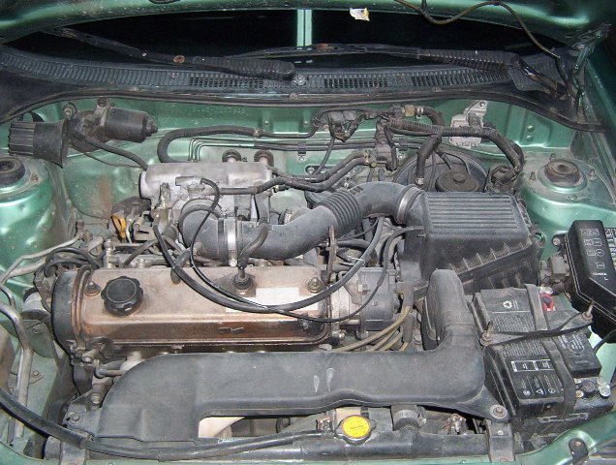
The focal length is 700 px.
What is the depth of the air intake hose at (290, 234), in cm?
118.5
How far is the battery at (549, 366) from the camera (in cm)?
107.5
